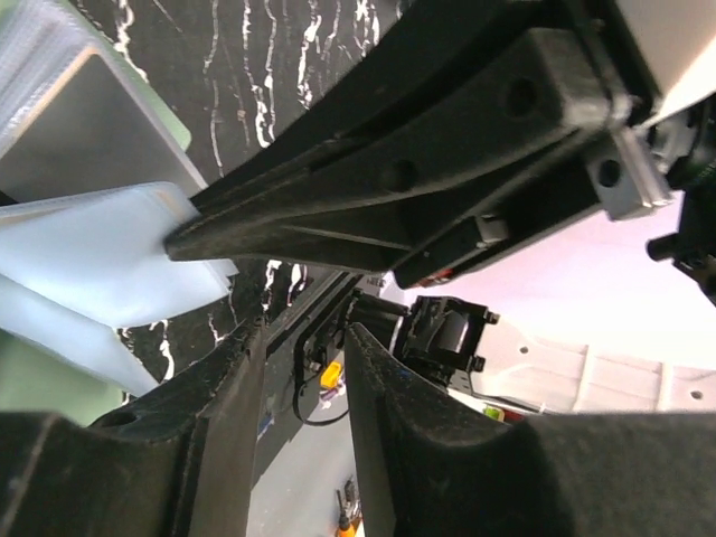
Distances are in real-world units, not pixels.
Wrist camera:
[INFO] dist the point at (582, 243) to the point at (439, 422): 67 centimetres
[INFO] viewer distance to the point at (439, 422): 7 centimetres
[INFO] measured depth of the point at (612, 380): 40 centimetres
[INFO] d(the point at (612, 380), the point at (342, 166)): 36 centimetres
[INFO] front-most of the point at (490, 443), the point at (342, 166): The point at (490, 443)
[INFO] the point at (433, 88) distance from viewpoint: 12 centimetres
